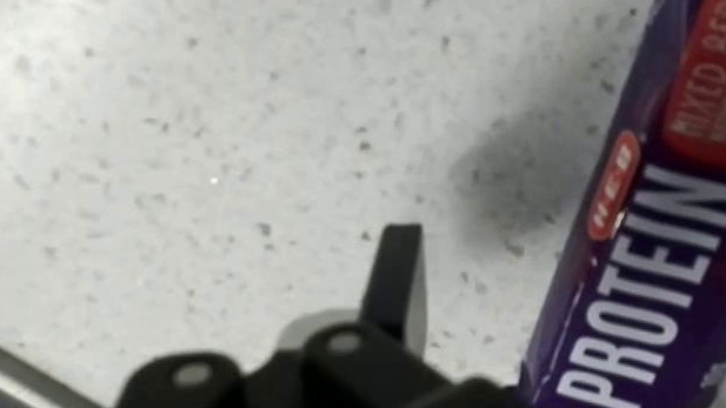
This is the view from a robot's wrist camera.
Between the spot at (133, 115) and the spot at (606, 249), which is at greater depth? the spot at (133, 115)
What's the camera's distance to the speckled white countertop at pixel (205, 35), in centimeters? Roughly is fine. 16 cm
What's the length of the vector from the spot at (311, 92) to the speckled white countertop at pixel (205, 35), in centimeters? Roughly is fine. 2 cm
Is the spot at (159, 333) more remote from the camera than the spot at (311, 92)? yes
What distance separates the spot at (393, 276) from the camera, in centimeters? Roughly is fine. 14 cm
